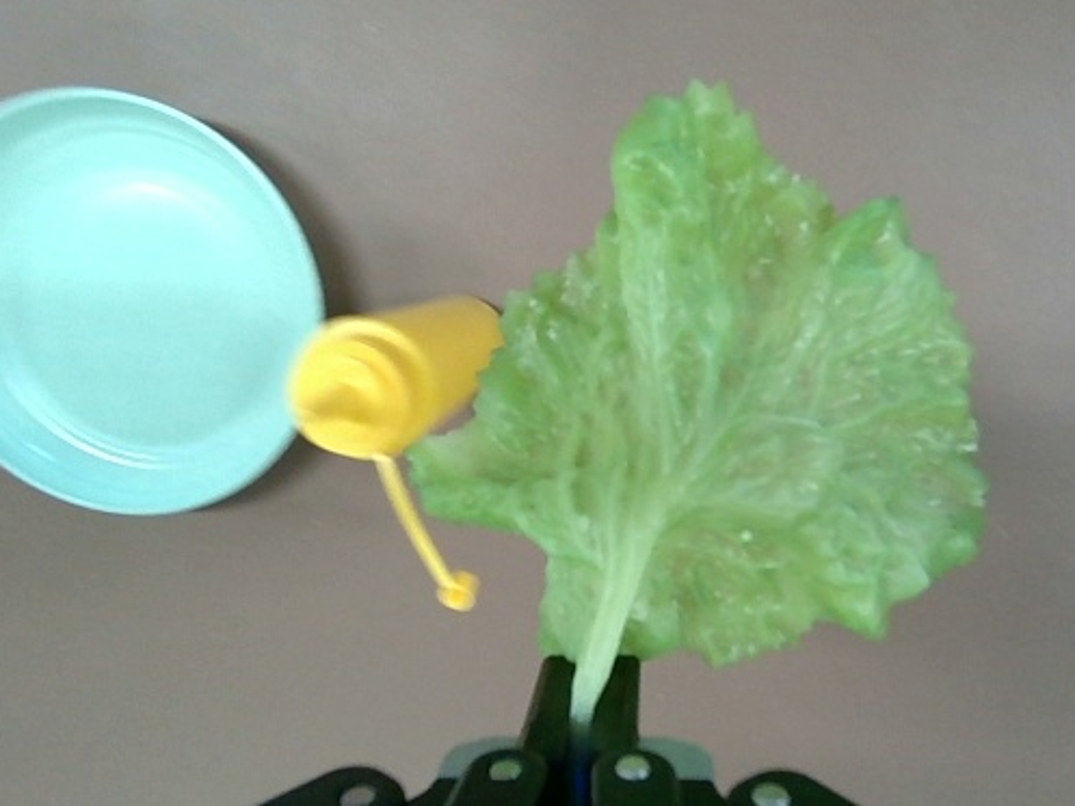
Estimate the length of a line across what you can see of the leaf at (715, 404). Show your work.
Physical size: about 9.7 cm
Endpoints: (535, 541), (920, 250)
Size in the image = sqrt((920 - 535)^2 + (541 - 250)^2) = 483 px
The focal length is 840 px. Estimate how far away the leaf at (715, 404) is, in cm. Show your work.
Distance from the camera = focal length * physical size / size in the image = 840 * 9.7 / 483 = 16.9 cm
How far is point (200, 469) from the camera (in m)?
0.409
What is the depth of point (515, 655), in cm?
44.4
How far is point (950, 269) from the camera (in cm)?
39.6
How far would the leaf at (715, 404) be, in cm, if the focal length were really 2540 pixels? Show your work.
Distance from the camera = focal length * physical size / size in the image = 2540 * 9.7 / 483 = 51.0 cm
